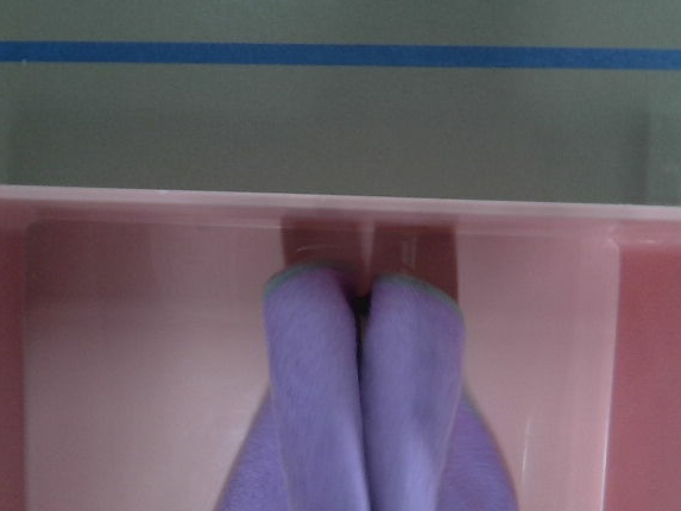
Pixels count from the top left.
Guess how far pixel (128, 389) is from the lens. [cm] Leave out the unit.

27.9

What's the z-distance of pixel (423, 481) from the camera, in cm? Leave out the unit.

21.0

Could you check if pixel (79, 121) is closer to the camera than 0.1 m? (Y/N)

N

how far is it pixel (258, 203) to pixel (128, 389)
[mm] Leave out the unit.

158

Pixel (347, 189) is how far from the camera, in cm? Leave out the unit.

27.8

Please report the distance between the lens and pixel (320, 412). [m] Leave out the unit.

0.213

